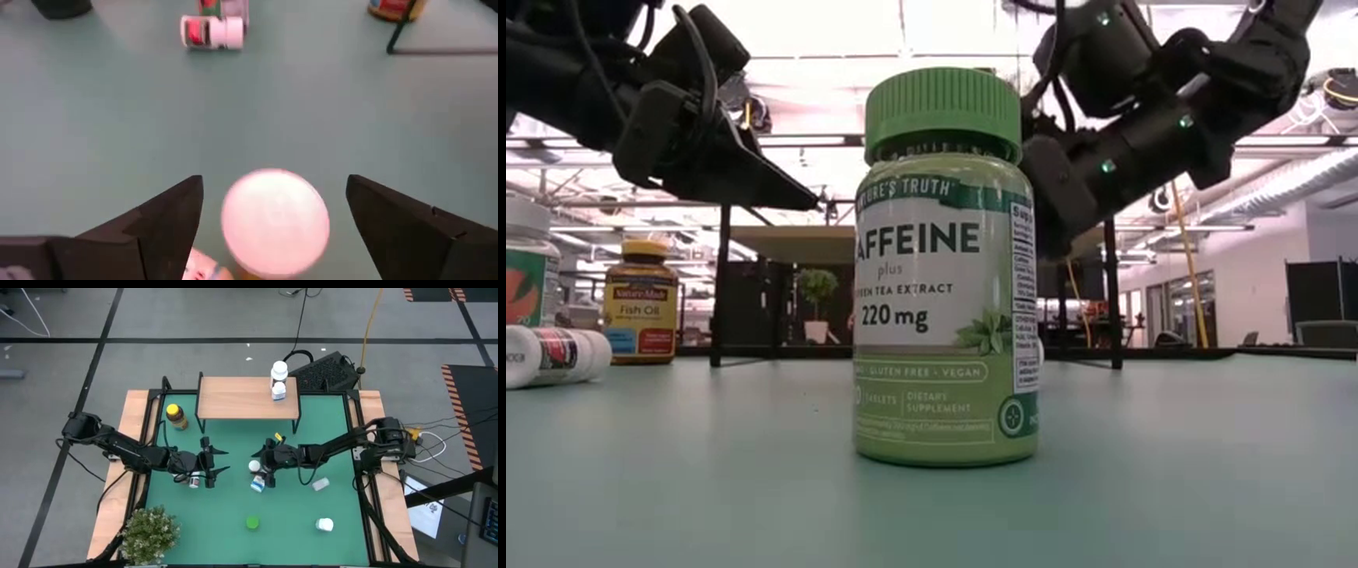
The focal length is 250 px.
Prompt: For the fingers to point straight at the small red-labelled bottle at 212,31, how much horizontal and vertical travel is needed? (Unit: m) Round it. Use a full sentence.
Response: The horizontal and vertical correction to target the small red-labelled bottle at 212,31 is 0.05 metres to the left and 0.07 metres up.

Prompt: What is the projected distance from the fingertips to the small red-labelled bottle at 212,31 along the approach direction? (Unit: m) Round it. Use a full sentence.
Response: The remaining forward travel before the fingers are even with the small red-labelled bottle at 212,31 is 0.20 metres.

